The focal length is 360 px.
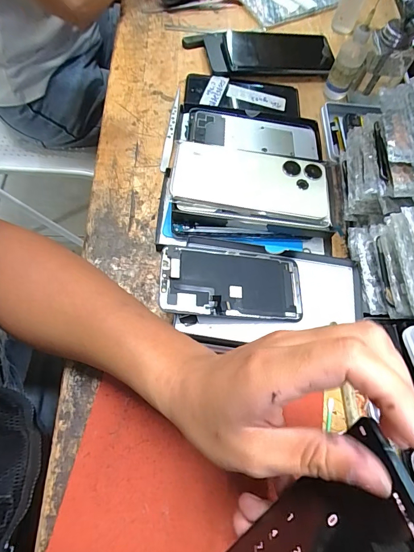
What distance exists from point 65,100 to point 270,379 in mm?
675

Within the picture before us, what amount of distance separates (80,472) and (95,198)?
10.52 inches

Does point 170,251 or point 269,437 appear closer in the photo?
point 269,437

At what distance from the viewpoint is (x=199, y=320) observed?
332 millimetres

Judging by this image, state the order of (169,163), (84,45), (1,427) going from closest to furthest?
(1,427)
(169,163)
(84,45)

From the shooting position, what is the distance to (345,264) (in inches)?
14.44

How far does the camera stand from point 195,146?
389mm

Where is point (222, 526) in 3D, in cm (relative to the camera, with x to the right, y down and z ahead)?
(1.2, 19.9, 28.3)

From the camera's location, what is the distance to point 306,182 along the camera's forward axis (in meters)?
0.387

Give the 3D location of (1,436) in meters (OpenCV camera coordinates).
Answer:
(-0.193, 0.151, 0.335)

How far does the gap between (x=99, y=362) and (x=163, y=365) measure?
5.6 cm

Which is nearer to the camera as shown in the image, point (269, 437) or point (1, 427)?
point (269, 437)

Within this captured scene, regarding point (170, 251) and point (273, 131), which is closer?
point (170, 251)

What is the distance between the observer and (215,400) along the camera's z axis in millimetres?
191

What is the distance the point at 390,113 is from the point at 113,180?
289 mm

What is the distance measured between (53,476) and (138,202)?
0.274 m

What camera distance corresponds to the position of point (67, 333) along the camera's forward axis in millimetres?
270

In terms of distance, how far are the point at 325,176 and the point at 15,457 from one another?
16.50 inches

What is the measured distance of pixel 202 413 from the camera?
0.200m

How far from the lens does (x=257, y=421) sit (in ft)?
0.599

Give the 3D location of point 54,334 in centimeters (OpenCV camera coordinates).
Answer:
(-11.9, 4.6, 27.7)

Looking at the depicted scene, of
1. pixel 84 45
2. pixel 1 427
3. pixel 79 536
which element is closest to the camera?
pixel 79 536

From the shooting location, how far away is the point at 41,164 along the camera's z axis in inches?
28.81
